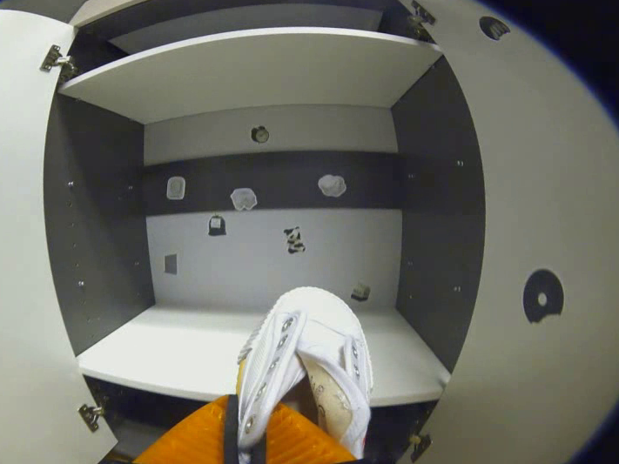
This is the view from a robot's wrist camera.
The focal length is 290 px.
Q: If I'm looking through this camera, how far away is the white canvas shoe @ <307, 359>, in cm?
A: 12.5
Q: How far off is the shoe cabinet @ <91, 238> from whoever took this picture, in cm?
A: 31.3
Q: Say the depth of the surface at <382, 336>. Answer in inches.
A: 14.9
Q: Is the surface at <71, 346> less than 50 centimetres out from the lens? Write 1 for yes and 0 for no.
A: 1
